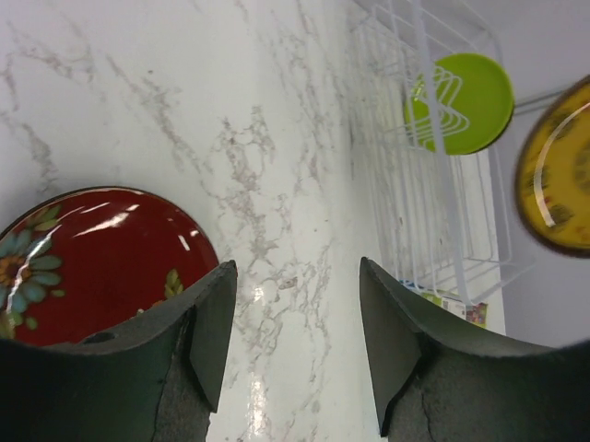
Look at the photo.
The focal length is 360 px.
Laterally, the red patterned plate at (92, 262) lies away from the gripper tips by 140 millimetres left.
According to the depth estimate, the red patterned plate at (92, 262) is 245 millimetres from the camera.
